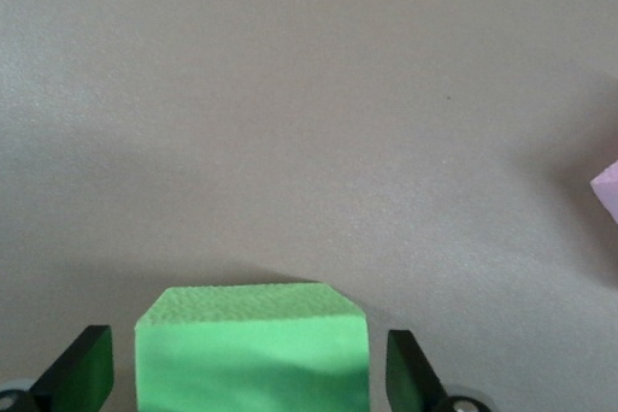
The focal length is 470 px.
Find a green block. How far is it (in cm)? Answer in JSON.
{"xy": [253, 370], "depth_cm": 11.6}
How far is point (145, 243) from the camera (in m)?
0.18
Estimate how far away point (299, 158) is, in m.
0.18
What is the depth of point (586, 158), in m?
0.20
